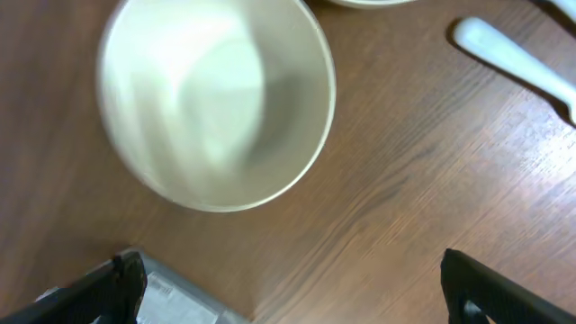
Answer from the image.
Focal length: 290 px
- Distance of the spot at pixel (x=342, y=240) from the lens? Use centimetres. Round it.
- About 28 centimetres.
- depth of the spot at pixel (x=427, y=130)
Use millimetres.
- The camera is 249 millimetres from the spot at pixel (x=427, y=130).
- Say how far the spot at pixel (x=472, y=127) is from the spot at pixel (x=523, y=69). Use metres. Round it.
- 0.06 metres
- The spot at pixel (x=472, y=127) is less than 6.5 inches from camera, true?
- No
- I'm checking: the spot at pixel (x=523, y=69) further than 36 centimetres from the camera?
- No
